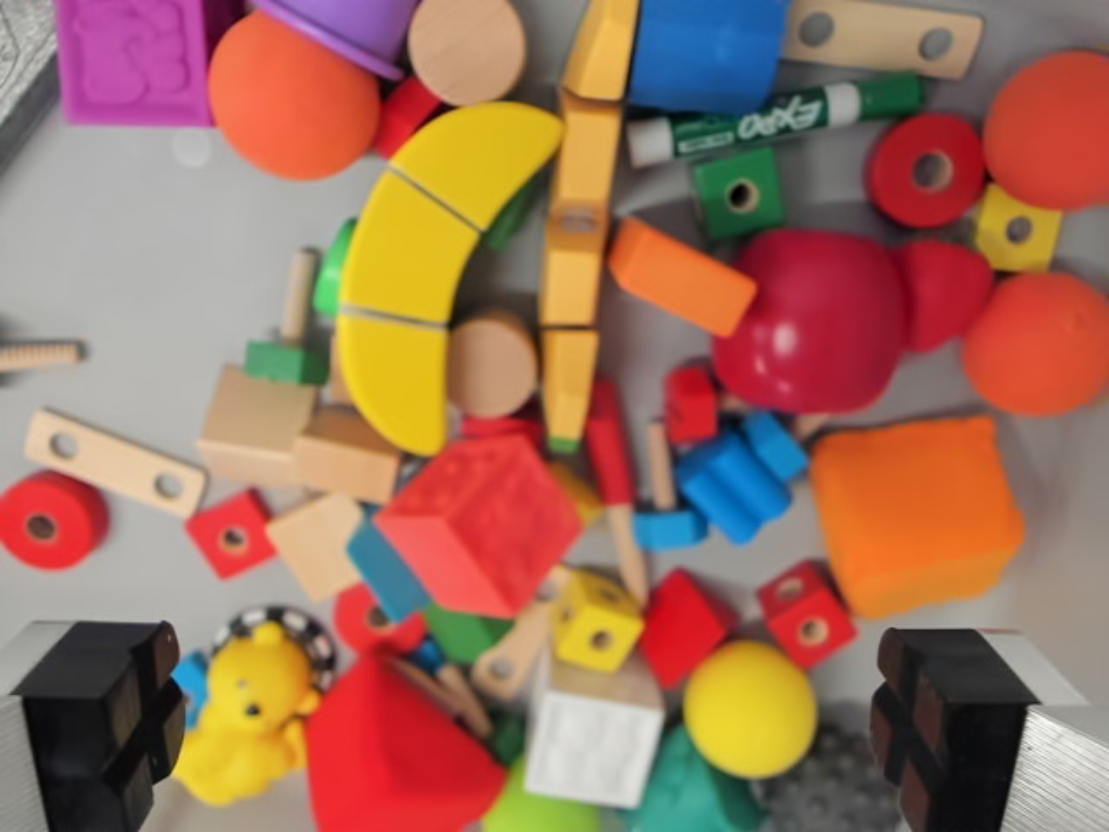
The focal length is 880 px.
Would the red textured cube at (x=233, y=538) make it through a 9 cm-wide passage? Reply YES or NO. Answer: YES
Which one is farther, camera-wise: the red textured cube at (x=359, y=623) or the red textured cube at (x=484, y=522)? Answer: the red textured cube at (x=359, y=623)
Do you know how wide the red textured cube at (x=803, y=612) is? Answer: 3.5 cm
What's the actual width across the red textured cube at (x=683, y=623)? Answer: 4.5 cm
